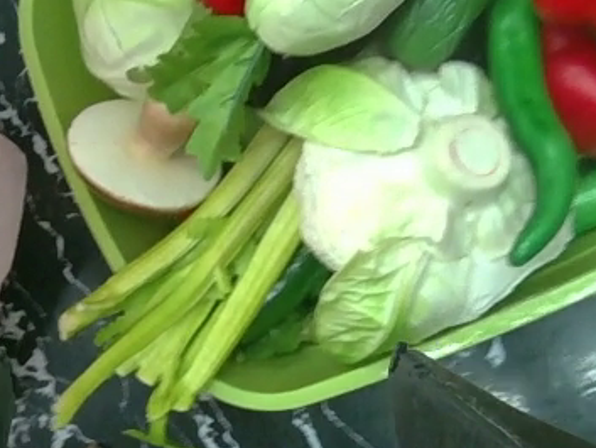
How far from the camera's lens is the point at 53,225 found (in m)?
0.465

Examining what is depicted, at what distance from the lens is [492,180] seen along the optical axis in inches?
11.46

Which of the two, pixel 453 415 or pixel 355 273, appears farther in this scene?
pixel 355 273

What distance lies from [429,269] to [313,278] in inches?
3.67

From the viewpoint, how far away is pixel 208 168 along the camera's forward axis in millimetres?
305

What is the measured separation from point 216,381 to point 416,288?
0.115 meters

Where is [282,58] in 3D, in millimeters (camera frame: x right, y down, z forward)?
(-8, -70, 320)

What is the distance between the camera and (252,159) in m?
0.371

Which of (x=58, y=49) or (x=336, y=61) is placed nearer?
(x=336, y=61)

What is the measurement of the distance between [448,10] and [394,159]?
0.204 ft

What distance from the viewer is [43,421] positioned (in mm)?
471

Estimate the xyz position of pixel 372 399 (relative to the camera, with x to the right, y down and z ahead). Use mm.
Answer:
(41, 99, 415)

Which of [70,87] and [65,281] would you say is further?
[65,281]

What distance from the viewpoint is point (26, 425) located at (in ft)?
1.558

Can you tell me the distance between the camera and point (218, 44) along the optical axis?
0.304 metres

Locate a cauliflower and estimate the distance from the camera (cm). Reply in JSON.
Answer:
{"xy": [412, 195], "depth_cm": 29.4}

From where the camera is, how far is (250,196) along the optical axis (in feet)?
1.184

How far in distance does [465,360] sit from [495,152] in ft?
0.487
